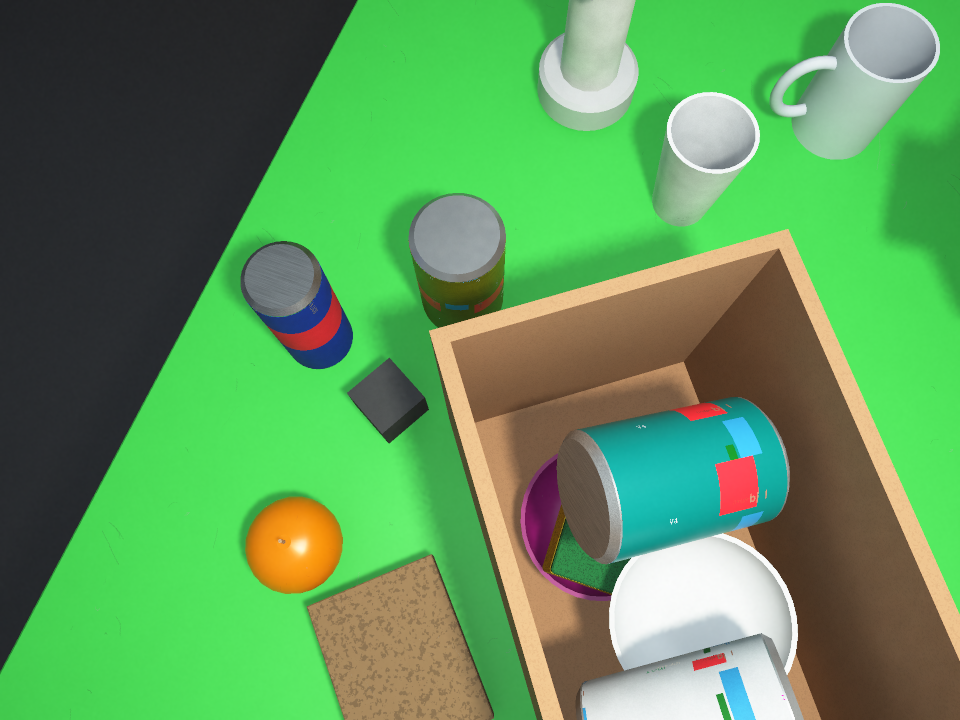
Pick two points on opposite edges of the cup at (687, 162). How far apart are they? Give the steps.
Real size ~ 10.5 cm
Edges: (653, 204), (739, 101)
Size in pixels = sqrt((739 - 653)**2 + (204 - 101)**2) = 134 px
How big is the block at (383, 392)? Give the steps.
Real size ~ 4.8 cm
Edges: (368, 375), (410, 424)
Size in pixels = sqrt((410 - 368)**2 + (424 - 375)**2) = 65 px
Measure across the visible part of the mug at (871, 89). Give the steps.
Real size ~ 7.0 cm
Edges: (831, 49), (895, 112)
Size in pixels = sqrt((895 - 831)**2 + (112 - 49)**2) = 90 px
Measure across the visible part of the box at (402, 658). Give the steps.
Real size ~ 9.5 cm
Edges: (333, 685), (463, 636)
Size in pixels = sqrt((463 - 333)**2 + (685 - 636)**2) = 139 px
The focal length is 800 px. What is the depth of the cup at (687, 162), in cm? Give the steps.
Depth = focal length * real size / size in pixels = 800 * 10.5 / 134 = 62.7 cm
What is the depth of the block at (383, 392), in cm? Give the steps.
Depth = focal length * real size / size in pixels = 800 * 4.8 / 65 = 59.1 cm
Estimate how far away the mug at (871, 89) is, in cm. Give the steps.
Depth = focal length * real size / size in pixels = 800 * 7.0 / 90 = 62.2 cm
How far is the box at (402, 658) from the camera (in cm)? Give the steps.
Depth = focal length * real size / size in pixels = 800 * 9.5 / 139 = 54.7 cm
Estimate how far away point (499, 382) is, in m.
0.523
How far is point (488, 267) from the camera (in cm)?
53.2
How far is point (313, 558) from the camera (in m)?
0.542
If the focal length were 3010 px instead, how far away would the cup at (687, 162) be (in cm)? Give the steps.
Depth = focal length * real size / size in pixels = 3010 * 10.5 / 134 = 235.9 cm
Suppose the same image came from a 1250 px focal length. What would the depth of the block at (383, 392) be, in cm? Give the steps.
Depth = focal length * real size / size in pixels = 1250 * 4.8 / 65 = 92.3 cm
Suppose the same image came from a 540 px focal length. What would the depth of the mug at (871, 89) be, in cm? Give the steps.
Depth = focal length * real size / size in pixels = 540 * 7.0 / 90 = 42.0 cm
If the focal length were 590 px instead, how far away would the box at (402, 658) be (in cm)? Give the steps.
Depth = focal length * real size / size in pixels = 590 * 9.5 / 139 = 40.3 cm
